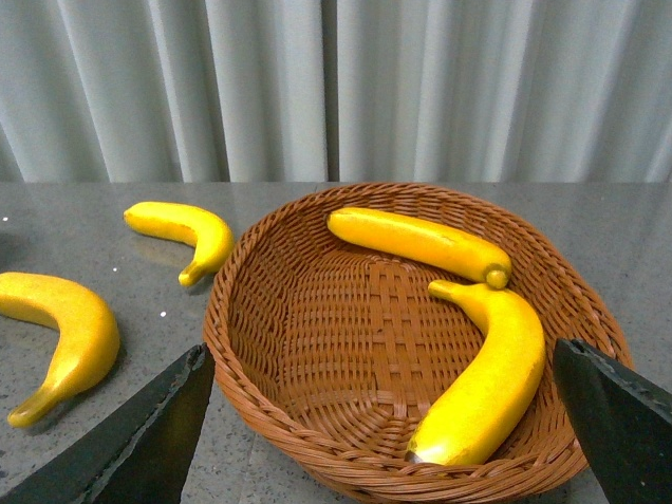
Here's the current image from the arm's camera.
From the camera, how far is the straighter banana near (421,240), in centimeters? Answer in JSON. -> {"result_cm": 38.4}
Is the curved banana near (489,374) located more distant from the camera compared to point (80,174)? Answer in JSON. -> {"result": false}
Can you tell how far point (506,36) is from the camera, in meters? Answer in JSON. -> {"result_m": 0.558}
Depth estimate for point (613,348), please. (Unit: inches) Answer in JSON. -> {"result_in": 9.3}
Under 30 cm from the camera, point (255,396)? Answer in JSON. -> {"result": true}
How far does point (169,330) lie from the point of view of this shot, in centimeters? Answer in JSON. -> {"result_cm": 35.0}
